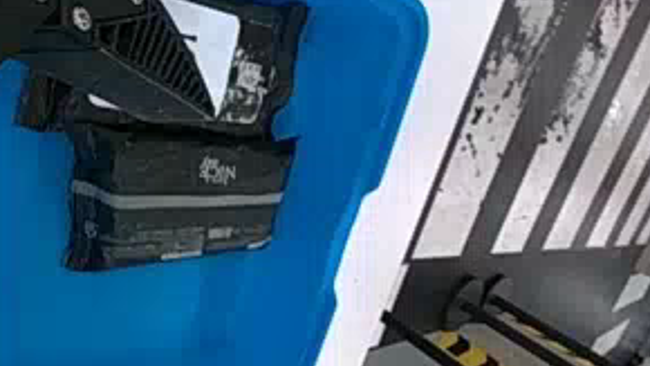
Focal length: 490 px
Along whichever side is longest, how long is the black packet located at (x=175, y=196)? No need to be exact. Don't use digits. Twelve centimetres.
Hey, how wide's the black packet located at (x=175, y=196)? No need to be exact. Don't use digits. Seven centimetres.
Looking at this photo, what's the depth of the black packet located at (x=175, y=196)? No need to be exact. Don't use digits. Twenty-six centimetres.
